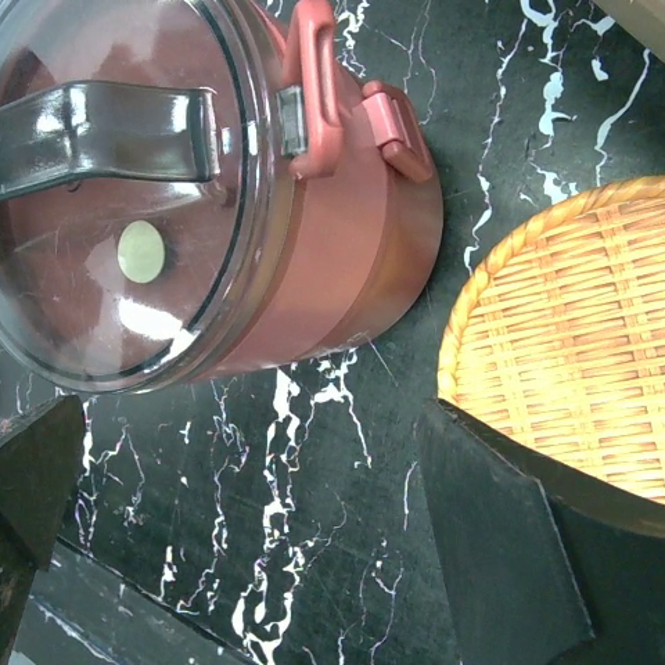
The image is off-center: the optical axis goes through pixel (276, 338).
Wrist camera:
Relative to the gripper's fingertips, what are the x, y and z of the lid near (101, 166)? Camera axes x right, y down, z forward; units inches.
[-1.4, -2.4, 0.0]
